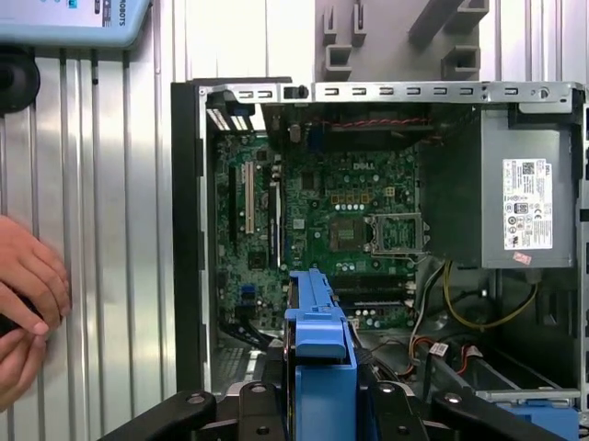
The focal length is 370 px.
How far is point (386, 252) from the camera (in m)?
0.441
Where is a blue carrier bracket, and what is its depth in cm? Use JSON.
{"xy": [326, 371], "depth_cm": 12.7}
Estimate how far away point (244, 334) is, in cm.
40.2
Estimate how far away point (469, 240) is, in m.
0.332
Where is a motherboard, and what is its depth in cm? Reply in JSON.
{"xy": [299, 207], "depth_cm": 44.9}
